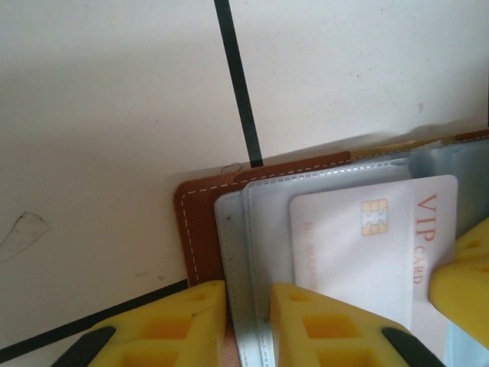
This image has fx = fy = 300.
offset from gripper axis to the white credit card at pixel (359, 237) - 3 cm to the right; 2 cm up.
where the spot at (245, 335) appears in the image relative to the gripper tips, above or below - Below.
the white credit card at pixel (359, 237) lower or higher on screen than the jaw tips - Higher.
